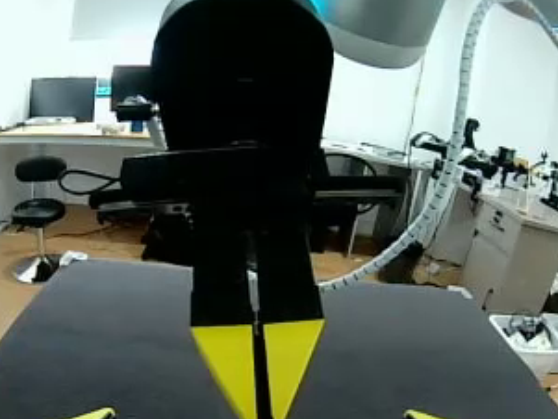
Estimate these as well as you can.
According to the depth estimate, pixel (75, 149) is 2.69 meters from the camera.
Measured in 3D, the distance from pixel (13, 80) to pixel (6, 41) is 0.33 meters.
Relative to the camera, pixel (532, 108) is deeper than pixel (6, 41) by 0.63 meters.
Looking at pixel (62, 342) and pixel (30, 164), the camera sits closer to pixel (62, 342).
